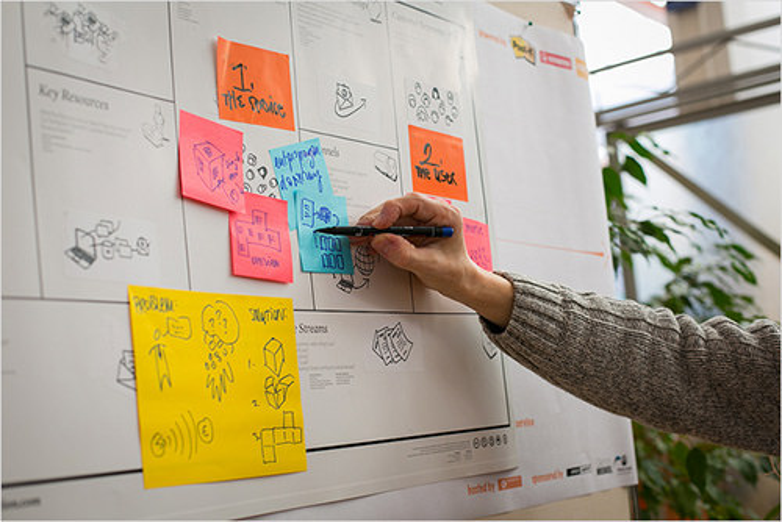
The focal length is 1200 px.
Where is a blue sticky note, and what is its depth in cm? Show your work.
Location: (301, 172)
Endpoints: (293, 228), (304, 141)
Span in pixels = sqrt((304 - 293)**2 + (228 - 141)**2) = 88 px
True span ~ 7.4 cm
Distance from the camera = focal length * true span / span in pixels = 1200 * 7.4 / 88 = 100.9 cm
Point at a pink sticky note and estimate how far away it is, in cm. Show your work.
Location: (211, 163)
Endpoints: (194, 114), (229, 210)
Span in pixels = sqrt((229 - 194)**2 + (210 - 114)**2) = 102 px
True span ~ 7.9 cm
Distance from the camera = focal length * true span / span in pixels = 1200 * 7.9 / 102 = 92.9 cm
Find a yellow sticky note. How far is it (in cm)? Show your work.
Location: (215, 386)
Endpoints: (188, 293), (241, 477)
Span in pixels = sqrt((241 - 188)**2 + (477 - 293)**2) = 191 px
True span ~ 14.5 cm
Distance from the camera = focal length * true span / span in pixels = 1200 * 14.5 / 191 = 91.1 cm
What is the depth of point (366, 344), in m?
1.028
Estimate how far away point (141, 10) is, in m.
0.919
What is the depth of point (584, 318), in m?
1.098
